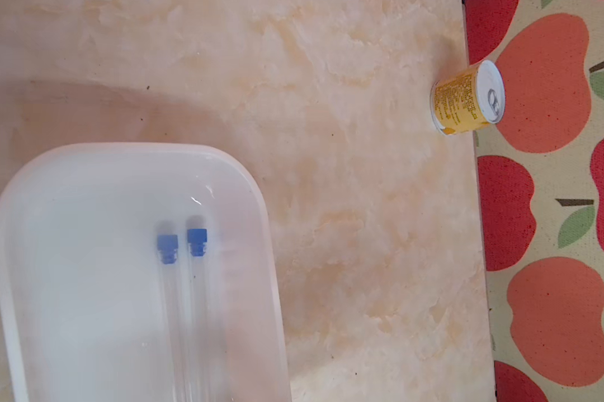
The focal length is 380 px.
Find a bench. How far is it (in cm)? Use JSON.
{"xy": [259, 40], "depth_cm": 35.4}
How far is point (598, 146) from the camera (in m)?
0.529
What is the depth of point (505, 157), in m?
0.626
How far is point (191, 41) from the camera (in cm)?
31.4
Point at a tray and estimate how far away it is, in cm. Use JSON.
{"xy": [10, 302], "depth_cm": 18.2}
